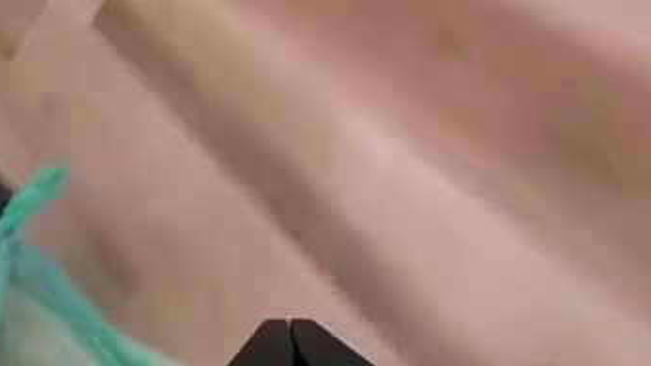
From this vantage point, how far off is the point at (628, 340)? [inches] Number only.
5.4
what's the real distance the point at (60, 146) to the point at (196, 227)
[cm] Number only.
9.0
